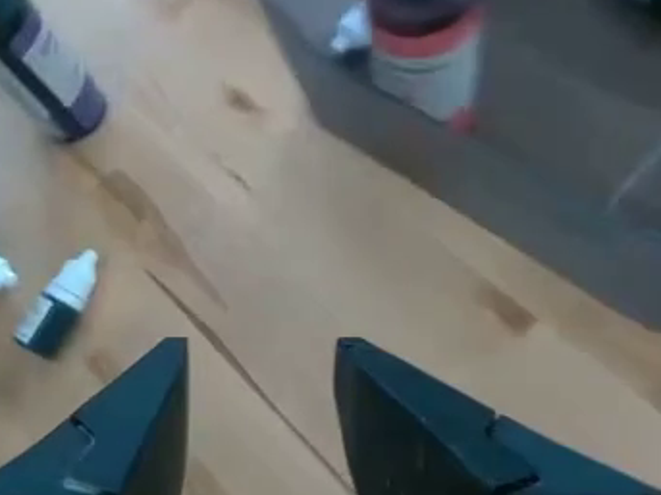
> Which is nearest the camera out of point (631, 234) and point (523, 272)? Reply in plain English.
Pretty sure it's point (631, 234).
> What depth would a depth sensor at the camera report for point (519, 31)? Answer in cm. A rough figure will do. Reply in plain English.
Roughly 28 cm from the viewpoint.
> How far is point (176, 249) from me, looking through this camera? Answer in cm. A rough figure will do. Reply in plain English.
Close to 26 cm.
> Does point (480, 128) fall at a range of less than 50 cm from the camera?
Yes.
> How far does point (382, 79) lie from the point of view of this shot? Answer in cm. A rough figure will do. Reply in plain English.
The depth is 23 cm.
> From the camera, how far is point (37, 295)? Answer in cm. A rough figure will do. Reply in plain English.
It's roughly 26 cm from the lens.
> Estimate, in the real 3D scene, the distance from point (176, 249) to point (37, 295). Answer in cm. A rough figure will do. Reply in plain English.
About 7 cm, straight-line.
